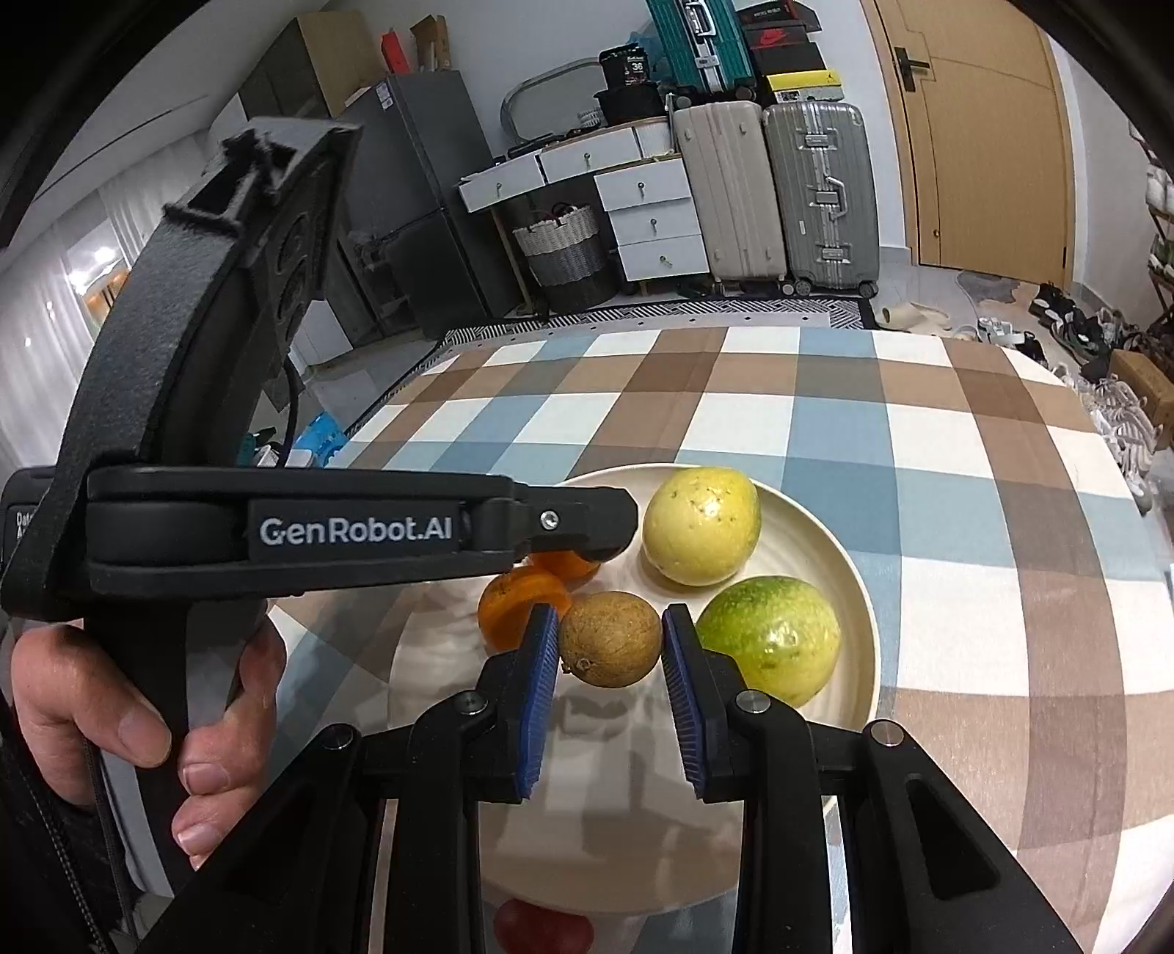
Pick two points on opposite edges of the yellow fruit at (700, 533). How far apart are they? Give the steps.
Actual size ≈ 4.9 cm
Edges: (694, 586), (708, 467)
Apparent size = √((708 - 694)² + (586 - 467)²) = 120 px
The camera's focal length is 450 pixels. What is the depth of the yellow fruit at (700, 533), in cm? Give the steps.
Depth = focal length · actual size / apparent size = 450 · 4.9 / 120 = 18.4 cm
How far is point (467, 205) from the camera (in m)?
1.852
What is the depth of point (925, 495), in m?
0.200
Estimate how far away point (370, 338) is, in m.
2.967
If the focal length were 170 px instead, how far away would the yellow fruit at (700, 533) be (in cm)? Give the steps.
Depth = focal length · actual size / apparent size = 170 · 4.9 / 120 = 6.9 cm
